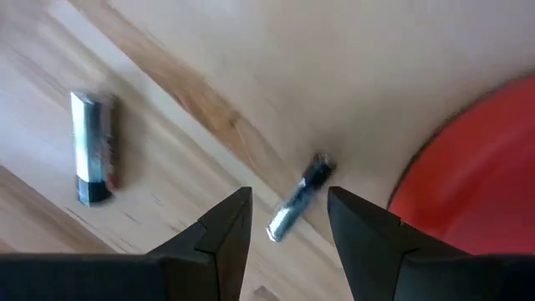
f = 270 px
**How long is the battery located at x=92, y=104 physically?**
Around 0.054 m.

